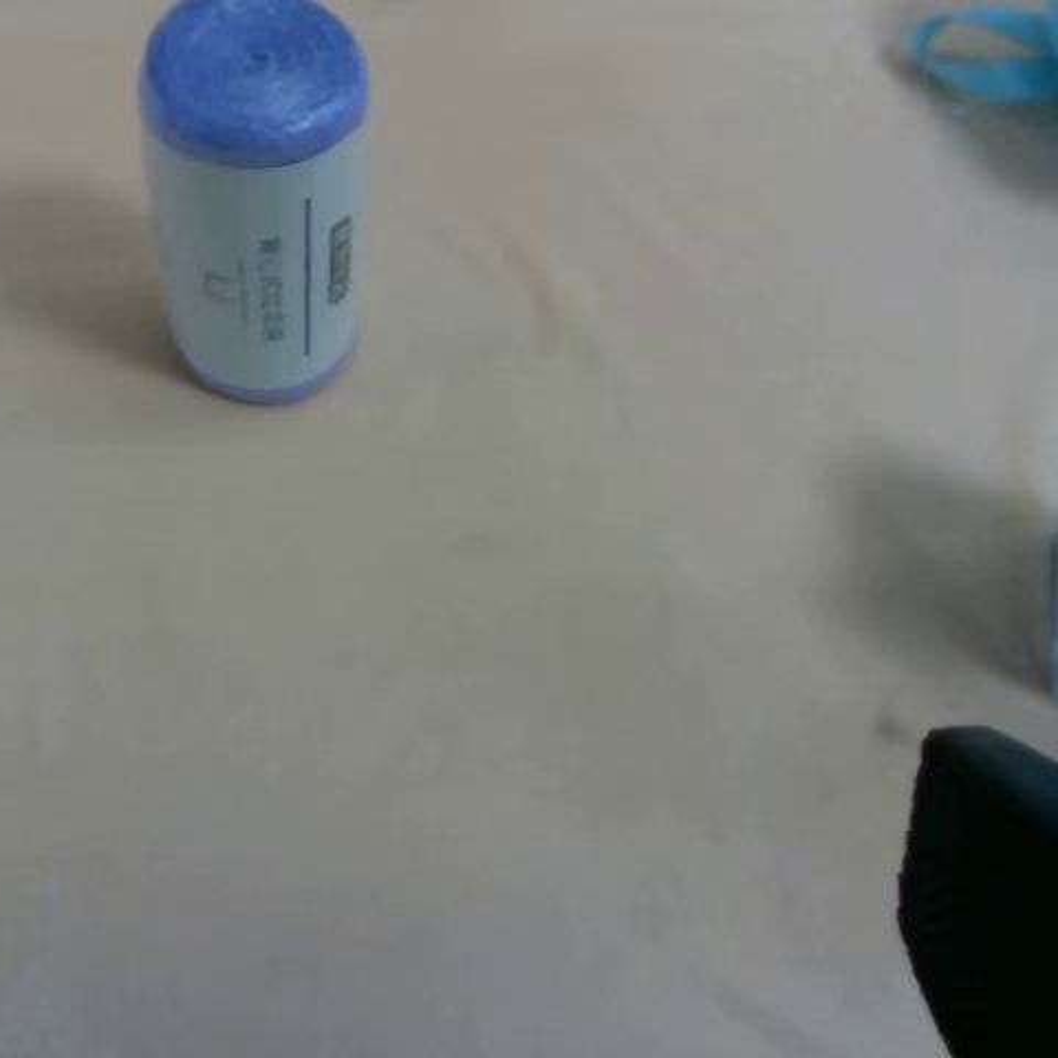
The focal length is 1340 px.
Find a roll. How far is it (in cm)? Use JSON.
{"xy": [252, 82], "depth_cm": 35.2}
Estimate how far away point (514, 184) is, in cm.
50.8
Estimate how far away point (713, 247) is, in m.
0.50
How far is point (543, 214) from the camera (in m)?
0.50
